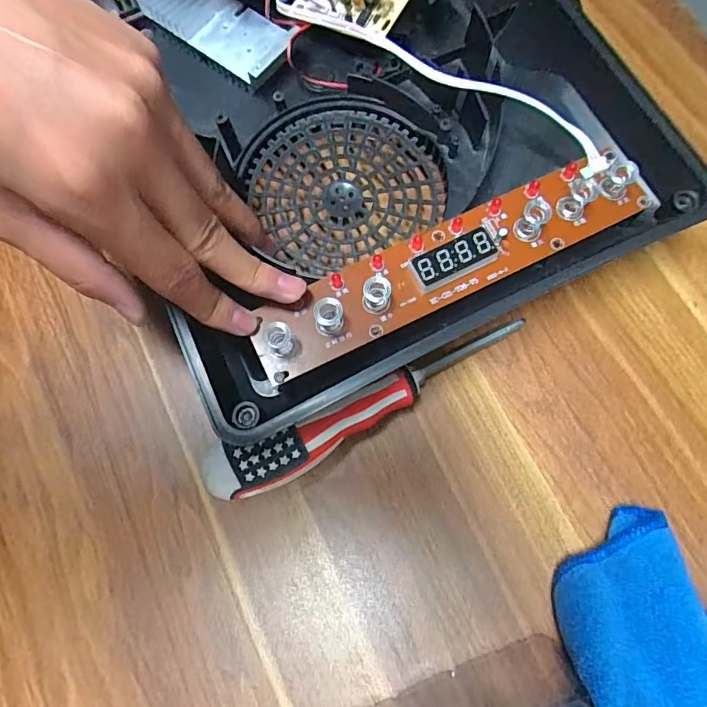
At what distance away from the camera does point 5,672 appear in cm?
23.4

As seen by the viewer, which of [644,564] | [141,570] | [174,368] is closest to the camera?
[644,564]

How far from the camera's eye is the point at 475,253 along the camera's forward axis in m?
0.228

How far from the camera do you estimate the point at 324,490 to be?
253 mm

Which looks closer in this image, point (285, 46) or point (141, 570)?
point (141, 570)

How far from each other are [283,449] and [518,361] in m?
0.140

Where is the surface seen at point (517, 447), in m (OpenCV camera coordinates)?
(0.089, 0.051, 0.257)

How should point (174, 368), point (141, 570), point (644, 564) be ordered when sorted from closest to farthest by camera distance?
point (644, 564) → point (141, 570) → point (174, 368)

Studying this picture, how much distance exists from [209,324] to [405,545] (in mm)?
148

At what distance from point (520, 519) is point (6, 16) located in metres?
0.287

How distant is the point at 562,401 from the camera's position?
0.263 m

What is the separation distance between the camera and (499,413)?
0.262 metres

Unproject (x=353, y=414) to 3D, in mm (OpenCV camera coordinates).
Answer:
(0, 31, 239)

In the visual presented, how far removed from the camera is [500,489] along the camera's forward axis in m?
0.252

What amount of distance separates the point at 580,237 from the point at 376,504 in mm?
171

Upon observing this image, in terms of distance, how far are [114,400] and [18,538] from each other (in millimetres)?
84

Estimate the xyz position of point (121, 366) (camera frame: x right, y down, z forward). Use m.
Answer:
(-0.133, 0.007, 0.273)

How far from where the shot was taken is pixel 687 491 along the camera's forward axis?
9.85 inches

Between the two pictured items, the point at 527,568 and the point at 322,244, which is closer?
the point at 527,568

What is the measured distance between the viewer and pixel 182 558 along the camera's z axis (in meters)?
0.246

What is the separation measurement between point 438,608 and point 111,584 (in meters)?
0.167

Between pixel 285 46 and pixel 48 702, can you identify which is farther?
pixel 285 46

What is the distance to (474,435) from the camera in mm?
259
